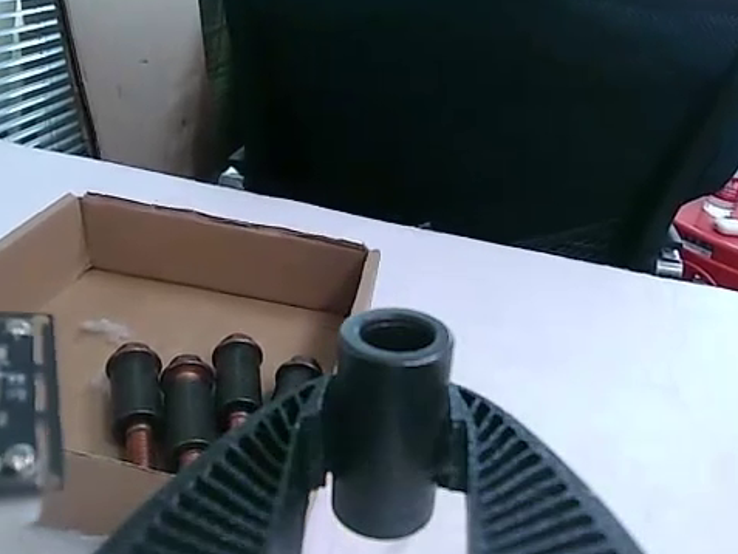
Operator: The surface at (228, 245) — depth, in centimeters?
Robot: Maybe 34.9 cm.
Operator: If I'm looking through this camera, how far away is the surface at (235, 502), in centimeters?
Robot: Close to 9.6 cm.
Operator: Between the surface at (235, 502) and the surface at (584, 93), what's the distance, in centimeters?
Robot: Around 58.8 cm.
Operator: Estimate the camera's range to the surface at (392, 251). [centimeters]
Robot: Looks like 41.6 cm.
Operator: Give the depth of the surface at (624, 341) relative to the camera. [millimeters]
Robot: 362 mm, roughly.
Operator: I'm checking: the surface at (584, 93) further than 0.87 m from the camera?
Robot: no
